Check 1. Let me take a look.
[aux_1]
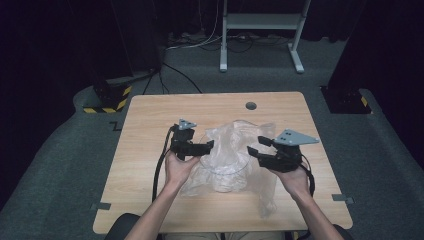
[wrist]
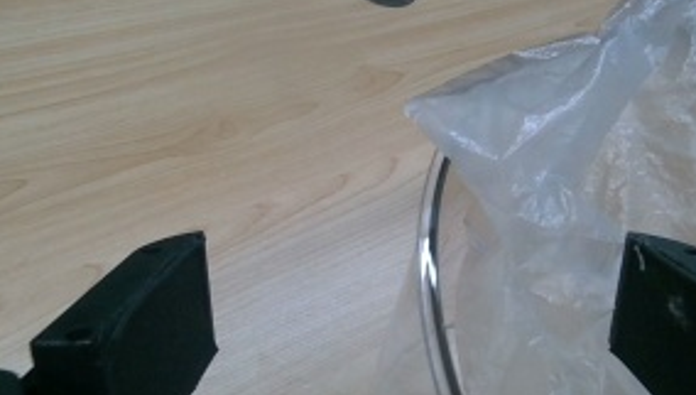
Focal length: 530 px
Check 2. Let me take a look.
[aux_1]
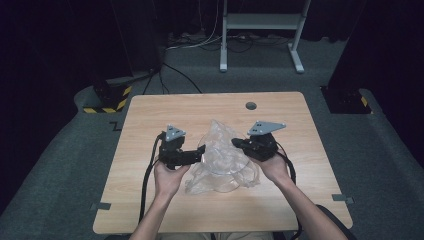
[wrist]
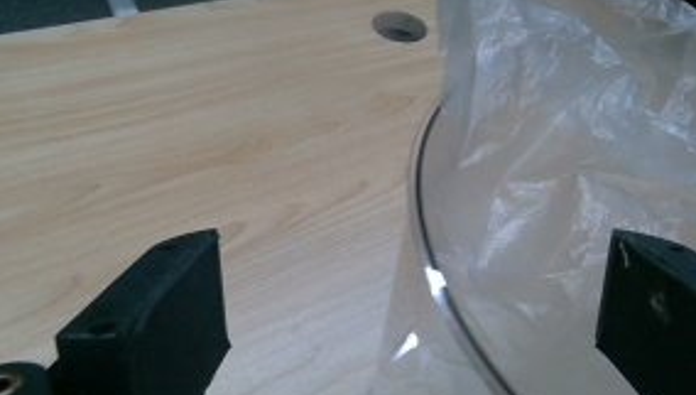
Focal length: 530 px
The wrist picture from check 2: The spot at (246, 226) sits 0.316 metres from the camera.
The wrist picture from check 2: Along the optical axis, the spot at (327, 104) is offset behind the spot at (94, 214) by 0.089 metres.
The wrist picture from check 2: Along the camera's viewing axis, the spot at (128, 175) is 0.333 metres out.
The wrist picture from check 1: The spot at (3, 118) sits 0.292 metres from the camera.
